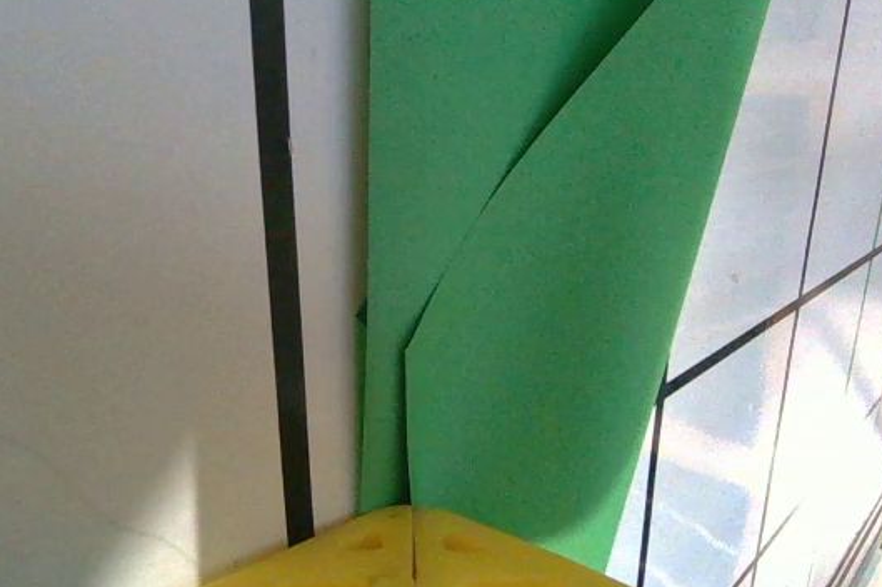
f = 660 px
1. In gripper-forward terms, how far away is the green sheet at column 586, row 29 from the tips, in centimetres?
3.4cm.
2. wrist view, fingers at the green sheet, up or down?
Up.
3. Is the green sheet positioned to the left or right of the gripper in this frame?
Right.
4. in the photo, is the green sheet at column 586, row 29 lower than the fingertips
No.
